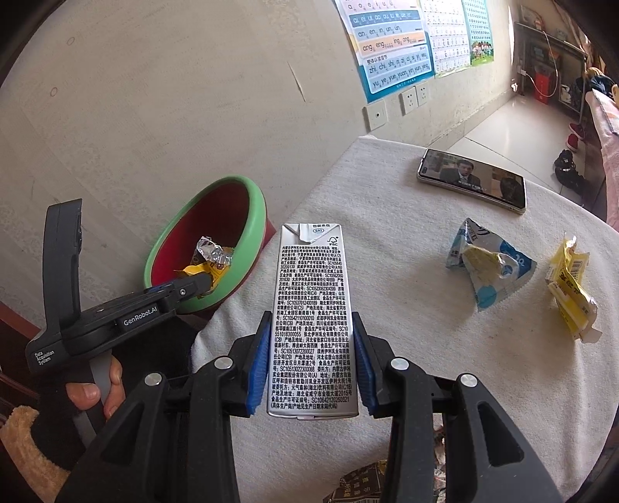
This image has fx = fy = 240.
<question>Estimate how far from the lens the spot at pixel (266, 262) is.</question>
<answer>Its depth is about 29.8cm.</answer>
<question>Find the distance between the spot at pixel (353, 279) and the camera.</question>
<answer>Maybe 24.7cm.</answer>
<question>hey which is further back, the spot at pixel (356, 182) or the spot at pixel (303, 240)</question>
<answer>The spot at pixel (356, 182) is further.</answer>
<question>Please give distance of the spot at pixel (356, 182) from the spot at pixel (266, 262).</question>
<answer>16.7cm</answer>
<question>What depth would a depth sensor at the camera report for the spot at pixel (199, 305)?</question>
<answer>Roughly 27.8cm from the viewpoint.</answer>
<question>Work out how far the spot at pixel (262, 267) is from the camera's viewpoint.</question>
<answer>About 29.7cm from the camera.</answer>
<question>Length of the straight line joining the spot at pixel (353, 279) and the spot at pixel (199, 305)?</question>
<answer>approx 19.4cm</answer>
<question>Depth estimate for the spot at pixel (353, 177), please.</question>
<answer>About 33.0cm from the camera.</answer>
